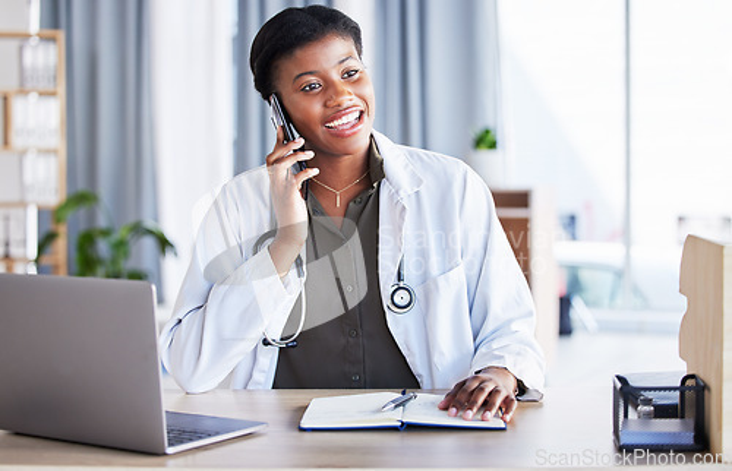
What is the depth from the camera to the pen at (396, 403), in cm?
149.8
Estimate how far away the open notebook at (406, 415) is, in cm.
145.7
